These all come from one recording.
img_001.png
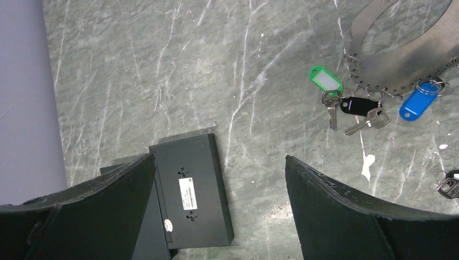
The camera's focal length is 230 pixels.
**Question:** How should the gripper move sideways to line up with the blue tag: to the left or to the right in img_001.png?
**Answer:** right

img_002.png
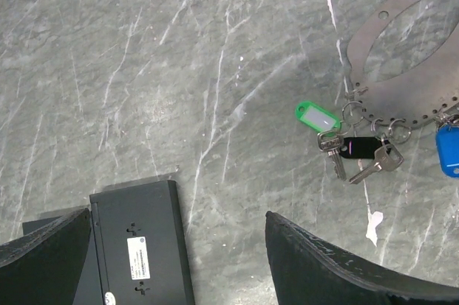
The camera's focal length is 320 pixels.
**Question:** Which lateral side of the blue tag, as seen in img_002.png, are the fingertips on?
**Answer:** left

